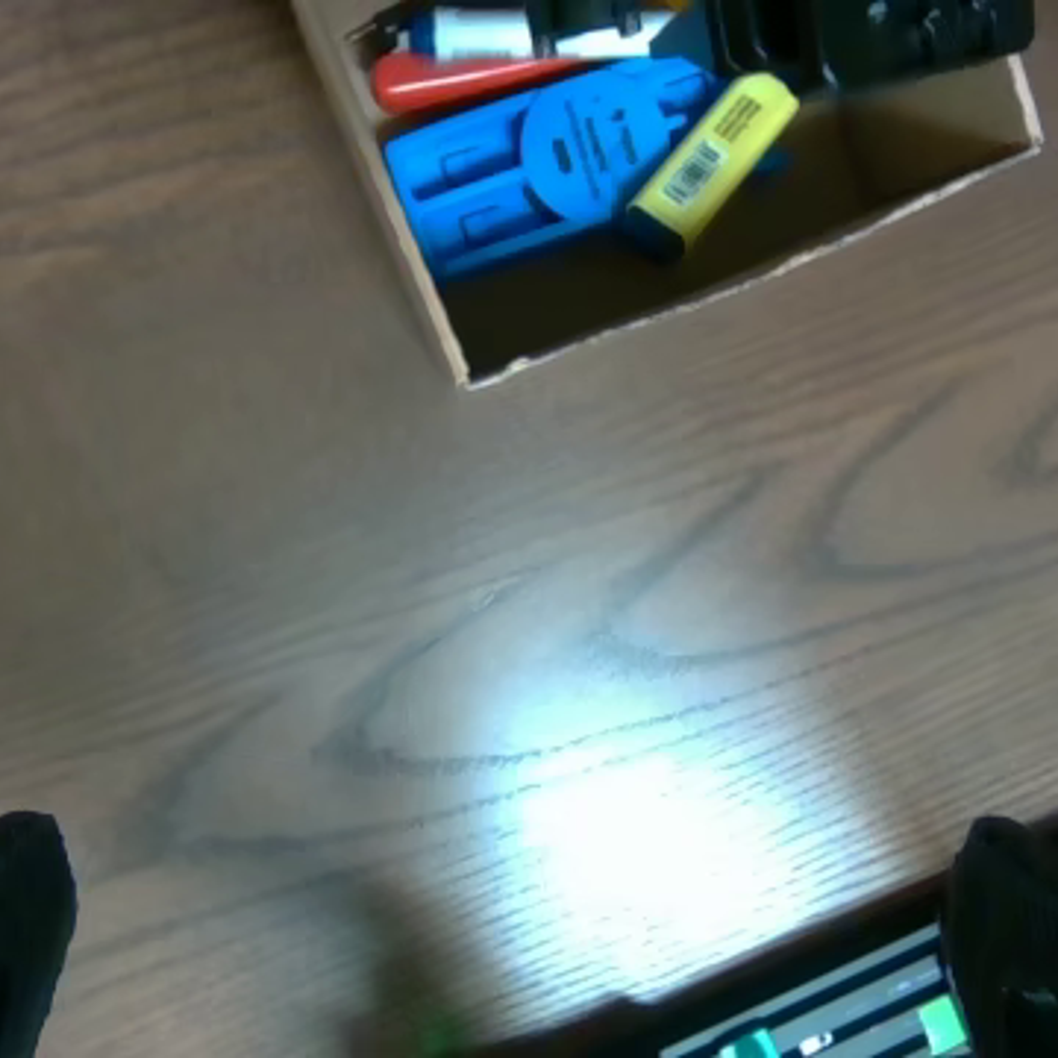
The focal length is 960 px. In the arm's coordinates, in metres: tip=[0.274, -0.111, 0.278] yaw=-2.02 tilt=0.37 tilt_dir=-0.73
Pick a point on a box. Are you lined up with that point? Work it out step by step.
Box: at (889, 148)
Spot straight below the gripper: (422, 538)
Error right in the picture ≈ 0.174 m
Error up in the picture ≈ 0.150 m
Picture right, in the arm's axes = (cos(yaw), sin(yaw)) = (cos(-2.02), sin(-2.02)) = (-0.434, -0.901)
Picture up, in the arm's axes = (-sin(yaw), cos(yaw)) = (0.901, -0.434)
Move = error right · picture right + error up · picture up = 0.174 · (-0.434, -0.901) + 0.150 · (0.901, -0.434) = (0.060, -0.222) m
Target = tip + move = (0.274, -0.111) + (0.060, -0.222) = (0.334, -0.333) m
Length of the move = √(0.060² + (-0.222)²) = 0.230 m
Lined up (within 0.02 m)? 0.230 ≥ 0.02, so no
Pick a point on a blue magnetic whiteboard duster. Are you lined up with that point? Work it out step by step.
Blue magnetic whiteboard duster: at (515, 174)
Spot straight below the gripper: (422, 538)
Error right in the picture ≈ 0.032 m
Error up in the picture ≈ 0.134 m
Picture right, in the arm's axes = (cos(yaw), sin(yaw)) = (cos(-2.02), sin(-2.02)) = (-0.434, -0.901)
Picture up, in the arm's axes = (-sin(yaw), cos(yaw)) = (0.901, -0.434)
Move = error right · picture right + error up · picture up = 0.032 · (-0.434, -0.901) + 0.134 · (0.901, -0.434) = (0.107, -0.087) m
Target = tip + move = (0.274, -0.111) + (0.107, -0.087) = (0.381, -0.198) m
Length of the move = √(0.107² + (-0.087)²) = 0.138 m
Lined up (within 0.02 m)? 0.138 ≥ 0.02, so no
